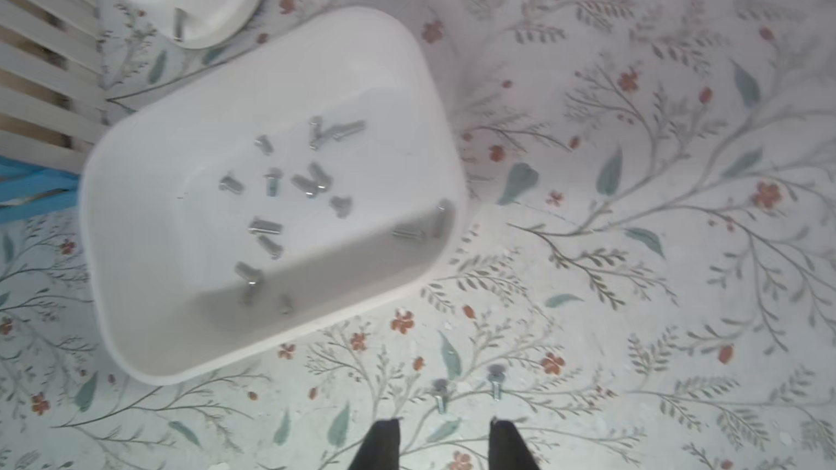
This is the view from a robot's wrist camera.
Tell me the sideways offset of the stray screw at pixel (228,184) relative to the end effector. Answer in millimetres. No need to be exact.

171 millimeters left, roughly.

Robot self-check: advance 90 millimeters in gripper direction; still short of the stray screw at pixel (228,184)?

yes

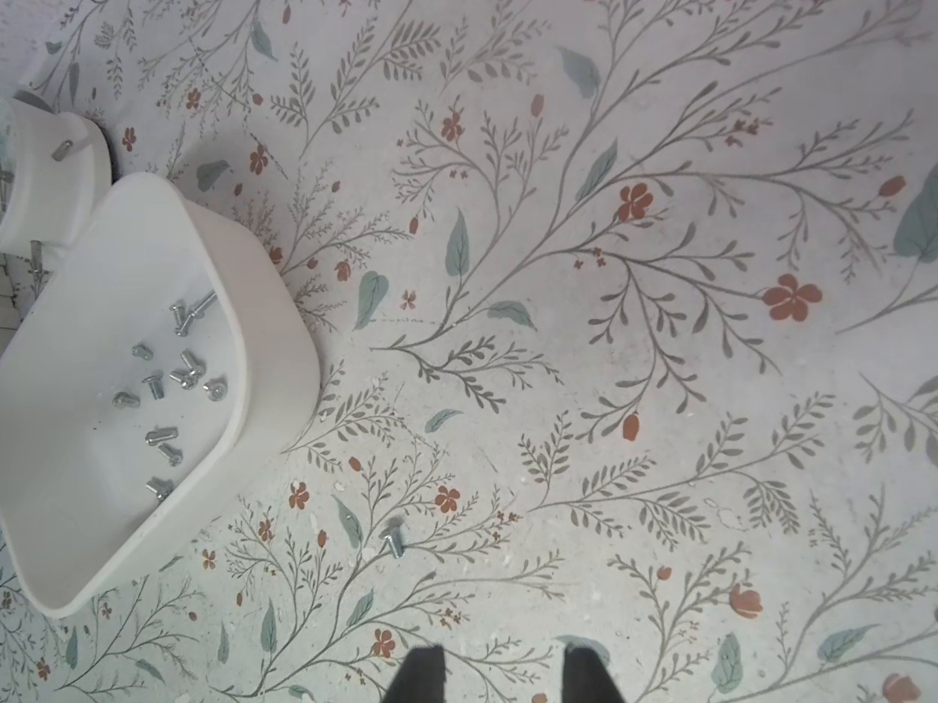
Tell me the sideways offset of the round white clock at pixel (32,186) relative to the end effector. Answer in millimetres. No need to be exact.

324 millimeters left, roughly.

Robot self-check: advance 600 millimeters in gripper direction; still short of the round white clock at pixel (32,186)?

no

